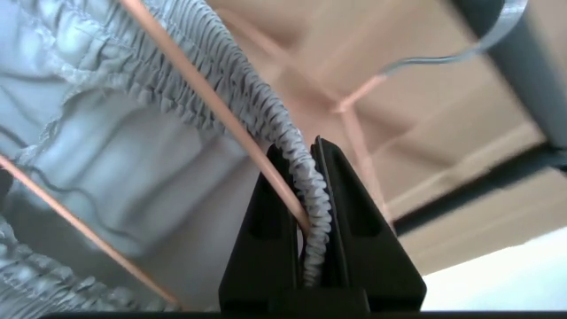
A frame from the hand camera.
Of the two, the spot at column 413, row 66 and the spot at column 390, row 135, the one nearest the camera is the spot at column 413, row 66.
The spot at column 549, row 34 is at a depth of 36.5 cm.
The distance between the camera and the spot at column 412, row 62 comes out to 38.1 cm.
Of the spot at column 443, row 227 and the spot at column 447, row 282, the one farther from the camera is the spot at column 447, row 282.
